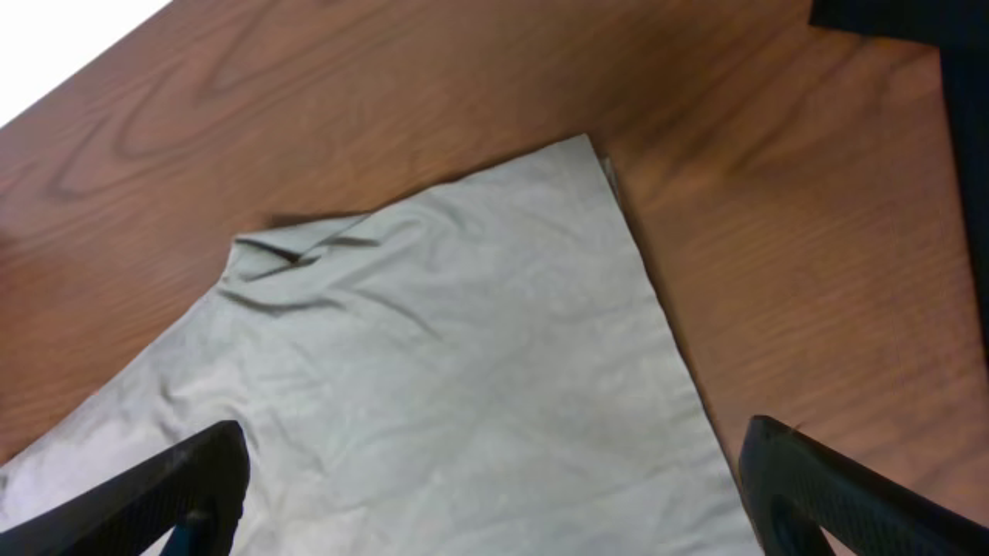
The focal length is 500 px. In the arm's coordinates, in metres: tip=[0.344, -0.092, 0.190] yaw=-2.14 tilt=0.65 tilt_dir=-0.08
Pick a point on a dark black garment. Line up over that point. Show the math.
Dark black garment: at (943, 31)
Spot straight below the gripper: (611, 384)
Error right in the image ≈ 0.161 m
Error up in the image ≈ 0.173 m
Image right, in the arm's axes = (cos(yaw), sin(yaw)) = (cos(-2.14), sin(-2.14)) = (-0.539, -0.842)
Image up, in the arm's axes = (-sin(yaw), cos(yaw)) = (0.842, -0.539)
Move = error right * image right + error up * image up = 0.161 * (-0.539, -0.842) + 0.173 * (0.842, -0.539) = (0.059, -0.229) m
Goal = tip + move = (0.344, -0.092) + (0.059, -0.229) = (0.403, -0.321) m
Distance to move = sqrt(0.059^2 + (-0.229)^2) = 0.236 m
Lined up before moving (within 0.02 m)? 0.236 >= 0.02, so no
